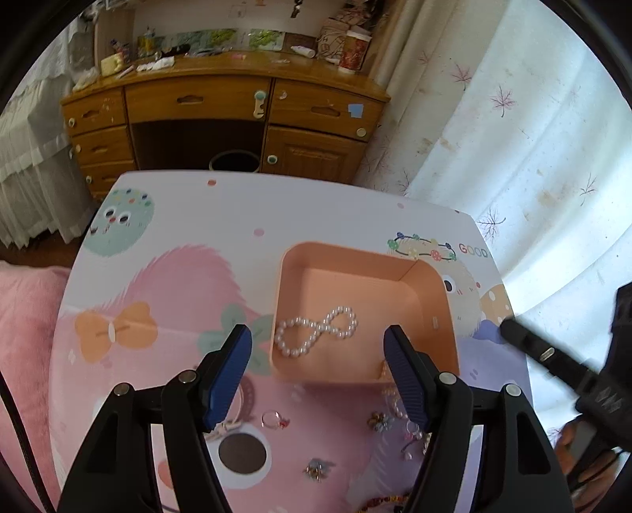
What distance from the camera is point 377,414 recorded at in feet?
0.657

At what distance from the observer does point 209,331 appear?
0.208 m

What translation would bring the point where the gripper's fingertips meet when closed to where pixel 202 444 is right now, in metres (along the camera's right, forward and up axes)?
(-0.030, -0.083, -0.013)

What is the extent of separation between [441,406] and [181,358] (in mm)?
209

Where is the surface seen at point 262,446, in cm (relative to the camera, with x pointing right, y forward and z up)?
(-4.5, 16.4, -15.4)

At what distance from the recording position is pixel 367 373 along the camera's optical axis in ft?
0.722

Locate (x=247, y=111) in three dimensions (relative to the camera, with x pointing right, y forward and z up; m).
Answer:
(-0.199, 0.595, 0.466)

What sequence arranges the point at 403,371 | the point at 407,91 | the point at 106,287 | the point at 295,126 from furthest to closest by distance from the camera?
the point at 295,126 > the point at 407,91 > the point at 106,287 > the point at 403,371

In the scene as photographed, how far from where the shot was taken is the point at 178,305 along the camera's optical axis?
0.697 ft

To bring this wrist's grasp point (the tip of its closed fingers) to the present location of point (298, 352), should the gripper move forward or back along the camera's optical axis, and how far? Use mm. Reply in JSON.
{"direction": "forward", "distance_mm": 82}

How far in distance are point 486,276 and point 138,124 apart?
3.511ft

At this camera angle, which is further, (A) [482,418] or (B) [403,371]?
(B) [403,371]

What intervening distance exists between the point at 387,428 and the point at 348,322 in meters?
0.120

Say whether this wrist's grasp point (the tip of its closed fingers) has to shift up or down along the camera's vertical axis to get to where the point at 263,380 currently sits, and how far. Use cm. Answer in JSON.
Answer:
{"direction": "down", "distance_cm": 6.6}

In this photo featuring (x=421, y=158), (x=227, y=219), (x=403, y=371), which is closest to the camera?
(x=403, y=371)

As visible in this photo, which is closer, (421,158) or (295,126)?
(421,158)

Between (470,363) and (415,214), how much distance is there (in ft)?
0.818

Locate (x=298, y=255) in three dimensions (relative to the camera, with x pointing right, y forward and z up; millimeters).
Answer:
(-16, 238, 12)

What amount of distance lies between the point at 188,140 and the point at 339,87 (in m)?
0.769

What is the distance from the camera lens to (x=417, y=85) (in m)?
0.460

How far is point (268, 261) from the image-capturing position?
264 millimetres

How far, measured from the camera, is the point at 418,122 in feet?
1.553

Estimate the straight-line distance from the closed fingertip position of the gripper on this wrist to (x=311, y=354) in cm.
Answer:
9.9

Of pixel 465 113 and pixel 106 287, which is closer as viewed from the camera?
pixel 106 287

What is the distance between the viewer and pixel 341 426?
7.40 inches

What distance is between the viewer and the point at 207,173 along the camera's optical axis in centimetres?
31.6

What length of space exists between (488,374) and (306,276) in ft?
0.928
